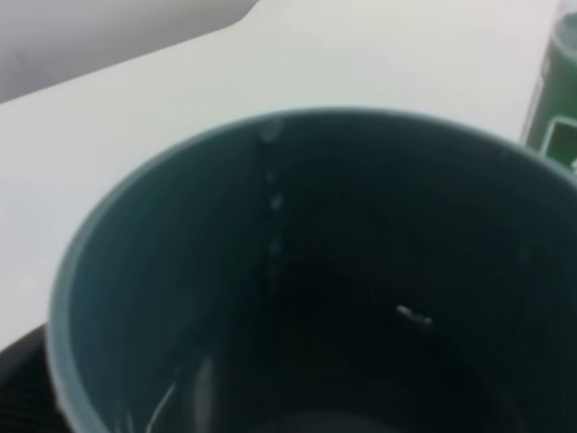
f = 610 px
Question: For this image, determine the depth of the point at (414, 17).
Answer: 38.7cm

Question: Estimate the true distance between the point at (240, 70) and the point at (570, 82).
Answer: 17.5cm

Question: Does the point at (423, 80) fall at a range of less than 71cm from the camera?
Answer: yes

